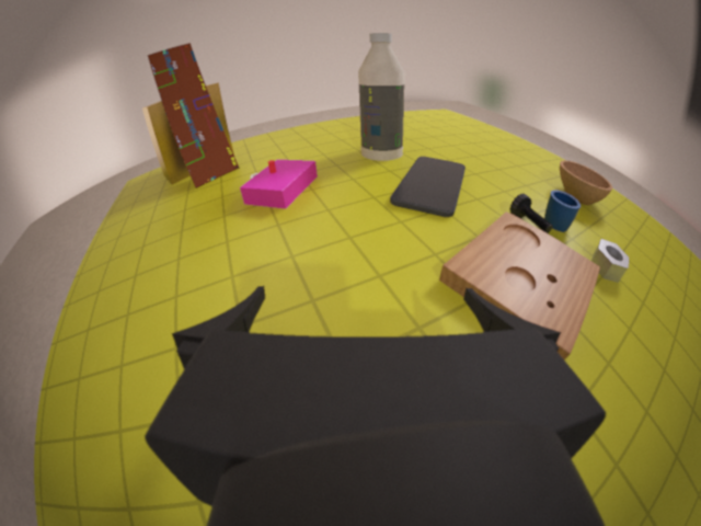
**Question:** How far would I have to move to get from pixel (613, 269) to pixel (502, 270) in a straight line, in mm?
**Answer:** 137 mm

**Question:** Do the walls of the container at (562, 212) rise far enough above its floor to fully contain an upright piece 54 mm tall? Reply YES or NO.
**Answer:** NO

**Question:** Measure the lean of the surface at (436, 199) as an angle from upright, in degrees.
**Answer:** 90°

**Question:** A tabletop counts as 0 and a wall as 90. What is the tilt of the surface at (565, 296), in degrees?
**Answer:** 0°

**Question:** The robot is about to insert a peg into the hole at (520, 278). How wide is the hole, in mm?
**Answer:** 27 mm

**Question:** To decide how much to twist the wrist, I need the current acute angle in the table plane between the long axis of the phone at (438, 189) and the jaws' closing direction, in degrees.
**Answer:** 65°

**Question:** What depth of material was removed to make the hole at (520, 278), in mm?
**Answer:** 4 mm

